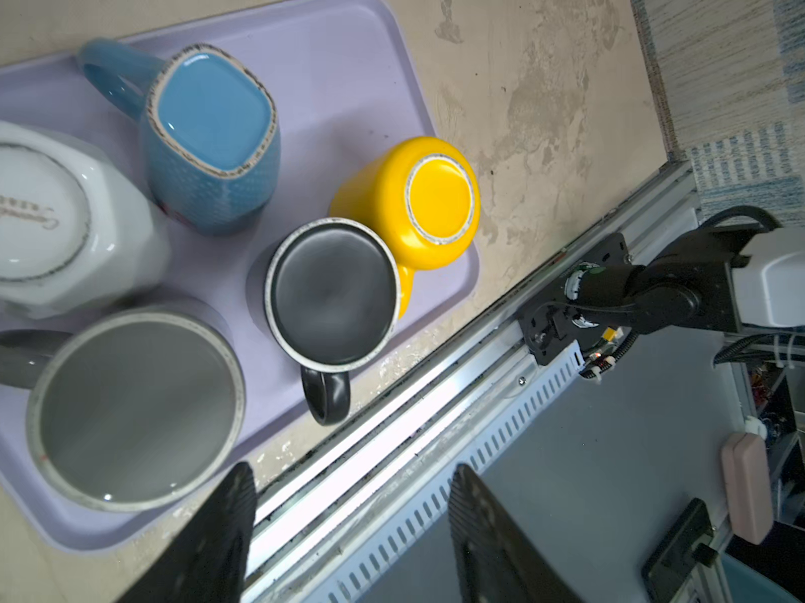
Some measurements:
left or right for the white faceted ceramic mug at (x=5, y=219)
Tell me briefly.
Should be left.
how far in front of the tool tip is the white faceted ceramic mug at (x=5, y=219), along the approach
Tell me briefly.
Approx. 5.4 cm.
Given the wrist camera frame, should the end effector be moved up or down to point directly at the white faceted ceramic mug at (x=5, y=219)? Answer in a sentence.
Move the hand up.
